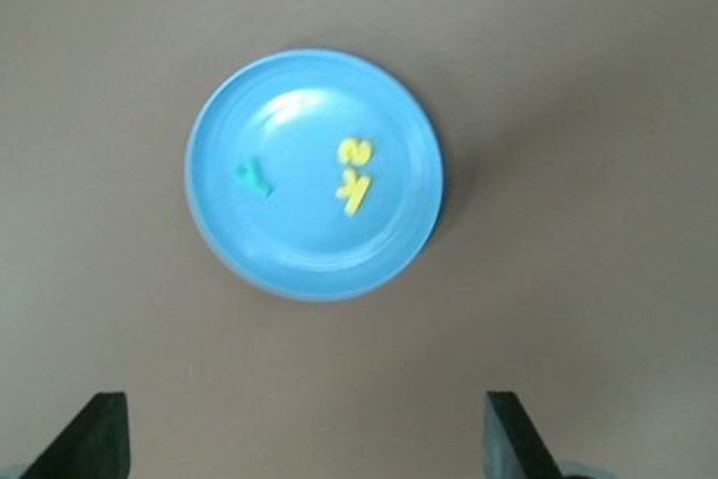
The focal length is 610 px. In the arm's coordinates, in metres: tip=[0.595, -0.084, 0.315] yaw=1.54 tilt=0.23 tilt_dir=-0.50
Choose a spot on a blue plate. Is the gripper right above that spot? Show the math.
Blue plate: at (316, 161)
Where the gripper would land: (375, 139)
Gap right in the picture ≈ -0.047 m
Gap up in the picture ≈ -0.017 m
Picture right, in the arm's axes = (cos(yaw), sin(yaw)) = (cos(1.54), sin(1.54)) = (0.031, 1.000)
Picture up, in the arm's axes = (-sin(yaw), cos(yaw)) = (-1.000, 0.031)
Move = gap right * picture right + gap up * picture up = -0.047 * (0.031, 1.000) + (-0.017) * (-1.000, 0.031) = (0.016, -0.048) m
Target = tip + move = (0.595, -0.084) + (0.016, -0.048) = (0.611, -0.132) m
Length of the move = sqrt(0.016^2 + (-0.048)^2) = 0.051 m
Lined up (within 0.02 m)? 0.051 >= 0.02, so no
